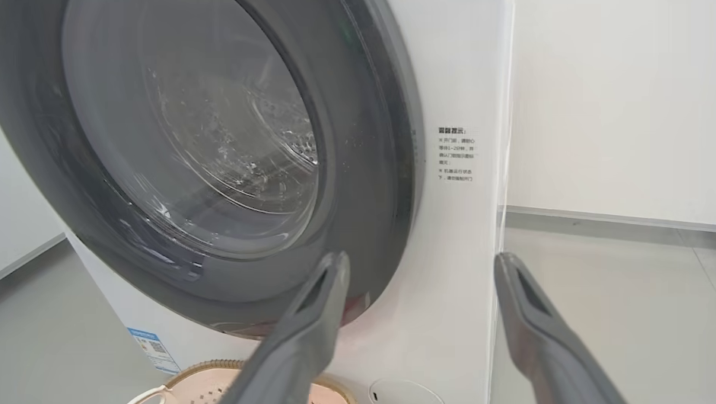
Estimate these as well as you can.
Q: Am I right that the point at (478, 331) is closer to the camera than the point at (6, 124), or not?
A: yep
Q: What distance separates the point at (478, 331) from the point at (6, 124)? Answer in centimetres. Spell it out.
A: fifty-four centimetres
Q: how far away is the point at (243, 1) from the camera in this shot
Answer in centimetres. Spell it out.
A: twenty-nine centimetres
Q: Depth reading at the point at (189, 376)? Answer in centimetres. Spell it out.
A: fifty-one centimetres
